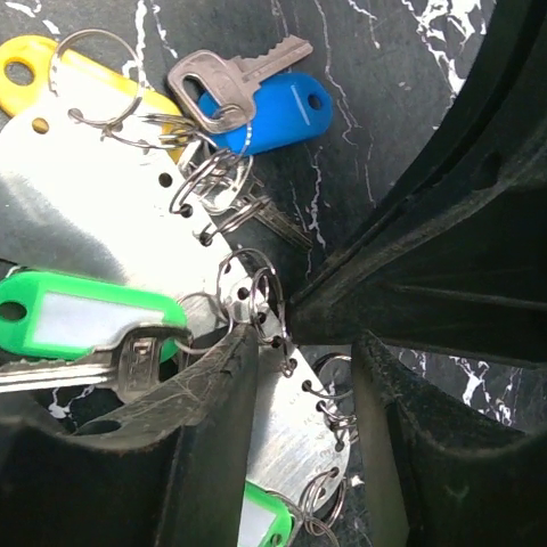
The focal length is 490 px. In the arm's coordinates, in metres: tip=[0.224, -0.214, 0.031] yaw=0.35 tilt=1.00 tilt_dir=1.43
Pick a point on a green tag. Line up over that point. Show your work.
Green tag: pixel (51, 313)
Going straight down, the gripper lands at: (300, 336)
Gap right in the image ≈ -0.066 m
Gap up in the image ≈ 0.010 m
Image right, in the arm's axes = (cos(yaw), sin(yaw)) = (cos(0.35), sin(0.35)) = (0.939, 0.343)
Image up, in the arm's axes = (-sin(yaw), cos(yaw)) = (-0.343, 0.939)
Move = gap right × image right + gap up × image up = -0.066 × (0.939, 0.343) + 0.010 × (-0.343, 0.939) = (-0.065, -0.013) m
Target = tip + move = (0.224, -0.214) + (-0.065, -0.013) = (0.159, -0.227) m
Distance to move = √((-0.065)² + (-0.013)²) = 0.066 m
Already lined up (within 0.02 m)? 0.066 ≥ 0.02, so no
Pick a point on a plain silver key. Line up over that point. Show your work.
Plain silver key: pixel (229, 79)
Going straight down, the gripper lands at: (300, 336)
Gap right in the image ≈ -0.018 m
Gap up in the image ≈ 0.077 m
Image right, in the arm's axes = (cos(yaw), sin(yaw)) = (cos(0.35), sin(0.35)) = (0.939, 0.343)
Image up, in the arm's axes = (-sin(yaw), cos(yaw)) = (-0.343, 0.939)
Move = gap right × image right + gap up × image up = -0.018 × (0.939, 0.343) + 0.077 × (-0.343, 0.939) = (-0.043, 0.066) m
Target = tip + move = (0.224, -0.214) + (-0.043, 0.066) = (0.181, -0.148) m
Distance to move = √((-0.043)² + 0.066²) = 0.079 m
Already lined up (within 0.02 m)? 0.079 ≥ 0.02, so no
